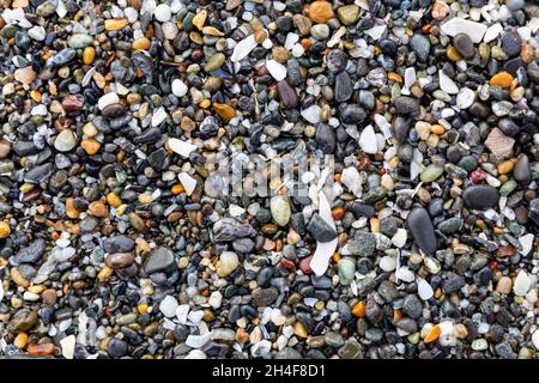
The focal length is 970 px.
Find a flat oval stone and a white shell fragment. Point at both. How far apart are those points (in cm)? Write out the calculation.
Flat oval stone: at (422, 230), depth: about 41.7 cm
White shell fragment: at (323, 245), depth: about 42.0 cm
Gap in the image plane: about 4.3 cm
Depth gap = 42.0 - 41.7 = 0.3 cm
Distance = sqrt(gap in the image plane^2 + depth gap^2) = sqrt(4.3^2 + 0.3^2) = 4.3 cm
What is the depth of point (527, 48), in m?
0.42
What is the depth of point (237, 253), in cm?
42.1
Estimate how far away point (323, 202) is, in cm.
42.1
